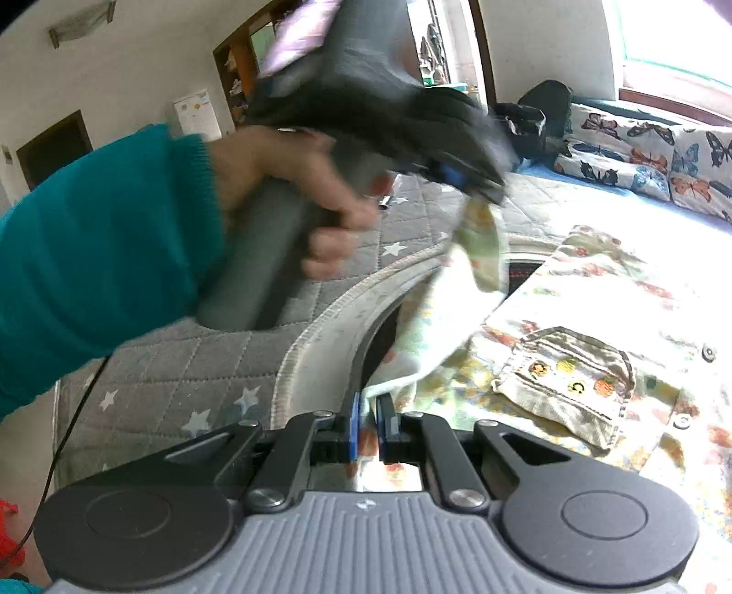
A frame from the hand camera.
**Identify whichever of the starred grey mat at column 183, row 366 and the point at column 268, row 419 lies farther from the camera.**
The starred grey mat at column 183, row 366.

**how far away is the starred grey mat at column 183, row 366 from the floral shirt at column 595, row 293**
32.1 centimeters.

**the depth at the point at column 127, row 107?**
280.2 centimeters.

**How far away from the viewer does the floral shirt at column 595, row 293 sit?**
21.0 centimeters.

